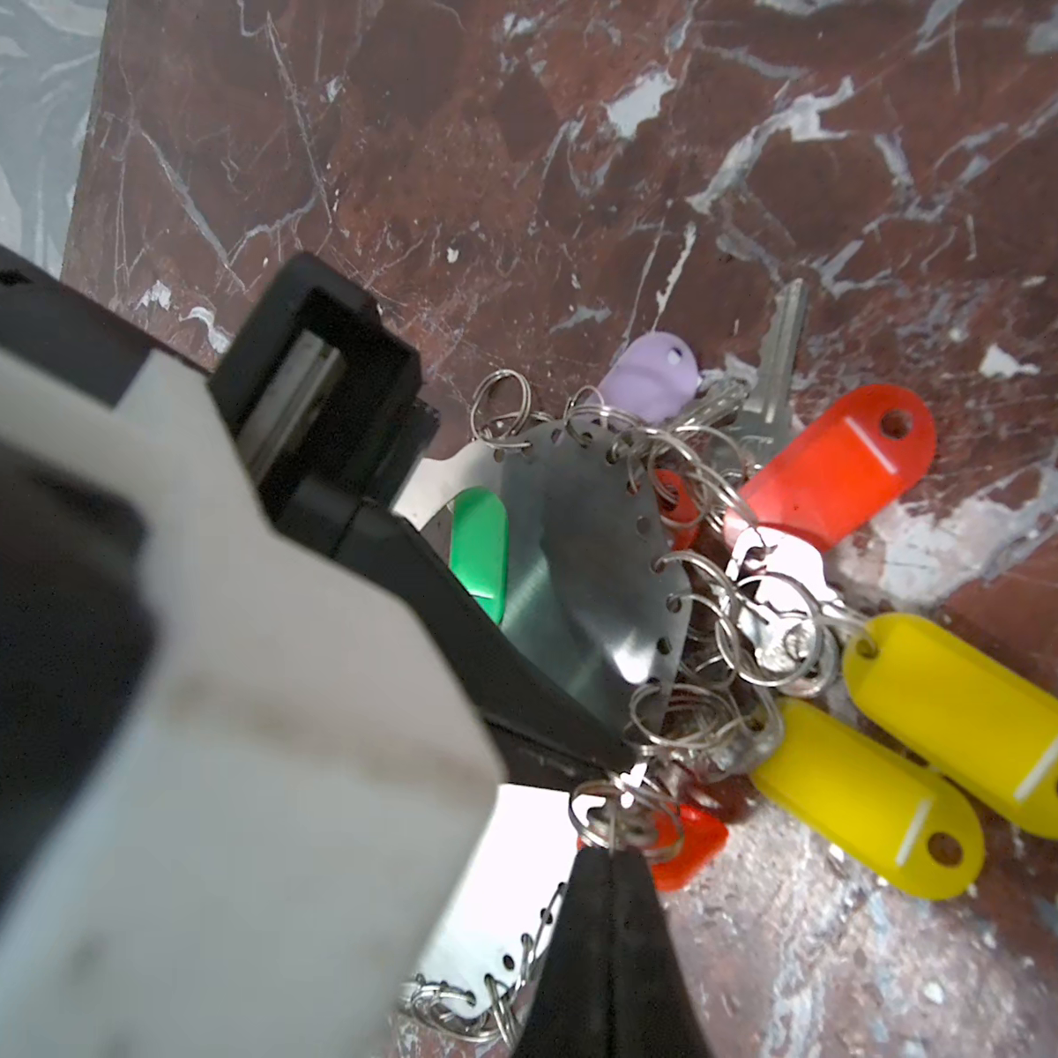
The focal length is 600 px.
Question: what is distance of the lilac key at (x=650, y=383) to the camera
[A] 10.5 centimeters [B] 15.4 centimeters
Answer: [B]

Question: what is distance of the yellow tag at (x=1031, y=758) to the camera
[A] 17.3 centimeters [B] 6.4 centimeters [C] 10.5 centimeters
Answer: [C]

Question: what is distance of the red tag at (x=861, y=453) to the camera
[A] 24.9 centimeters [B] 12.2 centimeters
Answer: [B]

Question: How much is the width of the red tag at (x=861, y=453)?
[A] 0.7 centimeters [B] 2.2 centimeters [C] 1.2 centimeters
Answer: [B]

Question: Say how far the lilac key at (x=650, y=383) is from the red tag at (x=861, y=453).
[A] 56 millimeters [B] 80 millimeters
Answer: [A]

